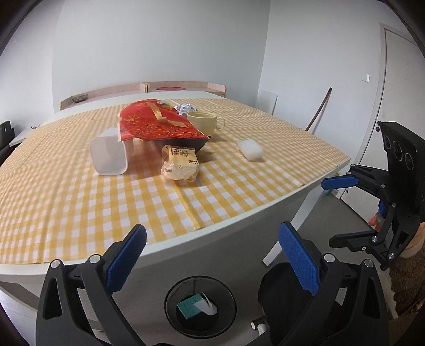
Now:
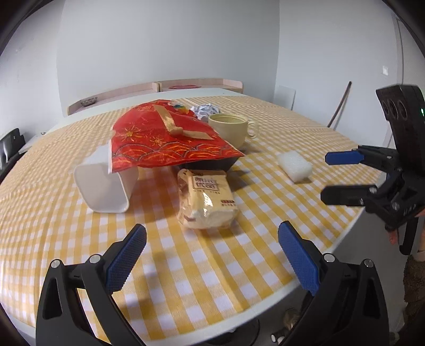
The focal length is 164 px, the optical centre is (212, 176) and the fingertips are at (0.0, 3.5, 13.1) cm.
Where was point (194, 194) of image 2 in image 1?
[172, 156]
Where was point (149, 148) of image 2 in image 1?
[145, 129]
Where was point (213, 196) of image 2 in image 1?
[184, 157]
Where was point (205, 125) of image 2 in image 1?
[183, 118]
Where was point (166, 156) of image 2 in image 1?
[156, 134]
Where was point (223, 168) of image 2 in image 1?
[193, 147]
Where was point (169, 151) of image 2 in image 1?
[158, 131]
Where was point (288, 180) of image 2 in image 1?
[244, 159]
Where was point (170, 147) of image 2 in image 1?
[159, 129]
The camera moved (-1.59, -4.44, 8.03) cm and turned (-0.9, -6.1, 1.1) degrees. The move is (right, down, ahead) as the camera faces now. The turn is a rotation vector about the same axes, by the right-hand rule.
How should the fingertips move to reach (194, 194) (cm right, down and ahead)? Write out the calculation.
Match in image 1: (172, 156)
Lens distortion: small
Corrected for the turn = (172, 156) rotated by (0.9, 6.1, -1.1) degrees = (190, 154)
Parallax in y = 154 − 194 = -40 px
Pixels from centre = 154 − 176 = -22 px
Depth = (focal length × move down − pixels from centre × move ahead) / parallax = (164 × (-4.44) − (-22) × 8.03) / (-40) = (-728.16 − (-176.66)) / (-40) = -551.5 / (-40) = 13.8 cm
Right of the camera = (x − centre x) × depth / focal length = (194 − 212) × 13.8 / 164 = -1.5 cm
Down from the camera = (y − centre y) × depth / focal length = (194 − 176) × 13.8 / 164 = 1.5 cm
From the fingertips = (right, down, depth) − fingertips = (-1.5, 1.5, 13.8) − (0.0, 3.5, 13.1) = (-1.5, -2.0, 0.7) cm
Would the fingertips close on that exact spot? maybe
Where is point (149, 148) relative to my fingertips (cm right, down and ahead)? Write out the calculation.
Match in image 1: (145, 129)
Lens distortion: too large to triangulate
Depth by eye ≈ 14.7 cm
Right of the camera ≈ -6.0 cm
Down from the camera ≈ -2.7 cm
From the fingertips = (right, down, depth) − fingertips = (-6.0, -2.7, 14.7) − (0.0, 3.5, 13.1) = (-6.0, -6.2, 1.6) cm
Would the fingertips close on that exact spot? no
